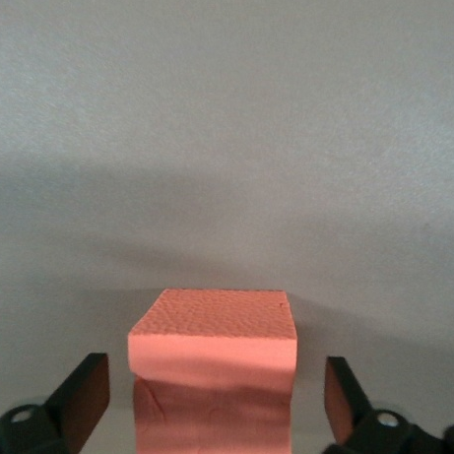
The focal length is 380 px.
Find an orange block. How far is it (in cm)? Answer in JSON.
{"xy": [213, 353], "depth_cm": 13.0}
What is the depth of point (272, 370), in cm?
13.0
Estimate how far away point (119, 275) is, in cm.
18.5
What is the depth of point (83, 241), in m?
0.183
